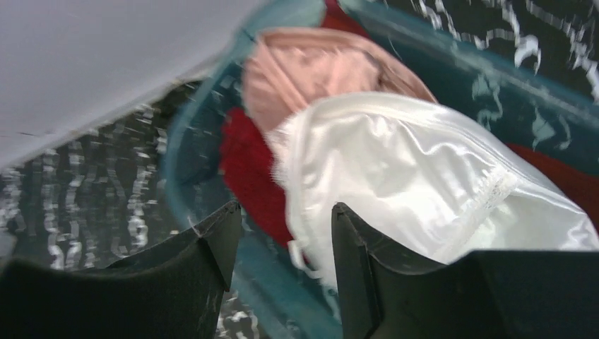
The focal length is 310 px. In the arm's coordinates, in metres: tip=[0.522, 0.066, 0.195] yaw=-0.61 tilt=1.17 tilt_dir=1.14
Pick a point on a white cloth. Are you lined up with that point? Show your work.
White cloth: pixel (381, 152)
Spot straight below the gripper: (358, 230)
Gap right in the image ≈ 0.039 m
Gap up in the image ≈ 0.047 m
Image right, in the arm's axes = (cos(yaw), sin(yaw)) = (cos(-0.61), sin(-0.61)) = (0.820, -0.573)
Image up, in the arm's axes = (-sin(yaw), cos(yaw)) = (0.573, 0.820)
Move = gap right × image right + gap up × image up = 0.039 × (0.820, -0.573) + 0.047 × (0.573, 0.820) = (0.059, 0.016) m
Goal = tip + move = (0.522, 0.066) + (0.059, 0.016) = (0.581, 0.082) m
Distance to move = √(0.059² + 0.016²) = 0.061 m
Lined up (within 0.02 m)? 0.061 ≥ 0.02, so no
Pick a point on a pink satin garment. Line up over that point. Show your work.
Pink satin garment: pixel (311, 63)
Spot straight below the gripper: (358, 230)
Gap right in the image ≈ -0.017 m
Gap up in the image ≈ 0.143 m
Image right, in the arm's axes = (cos(yaw), sin(yaw)) = (cos(-0.61), sin(-0.61)) = (0.820, -0.573)
Image up, in the arm's axes = (-sin(yaw), cos(yaw)) = (0.573, 0.820)
Move = gap right × image right + gap up × image up = -0.017 × (0.820, -0.573) + 0.143 × (0.573, 0.820) = (0.068, 0.127) m
Goal = tip + move = (0.522, 0.066) + (0.068, 0.127) = (0.590, 0.193) m
Distance to move = √(0.068² + 0.127²) = 0.144 m
Lined up before the move (within 0.02 m)? 0.144 ≥ 0.02, so no
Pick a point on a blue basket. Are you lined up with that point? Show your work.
Blue basket: pixel (537, 116)
Spot straight below the gripper: (358, 230)
Gap right in the image ≈ 0.161 m
Gap up in the image ≈ 0.089 m
Image right, in the arm's axes = (cos(yaw), sin(yaw)) = (cos(-0.61), sin(-0.61)) = (0.820, -0.573)
Image up, in the arm's axes = (-sin(yaw), cos(yaw)) = (0.573, 0.820)
Move = gap right × image right + gap up × image up = 0.161 × (0.820, -0.573) + 0.089 × (0.573, 0.820) = (0.183, -0.019) m
Goal = tip + move = (0.522, 0.066) + (0.183, -0.019) = (0.705, 0.047) m
Distance to move = √(0.183² + (-0.019)²) = 0.184 m
Lined up (within 0.02 m)? 0.184 ≥ 0.02, so no
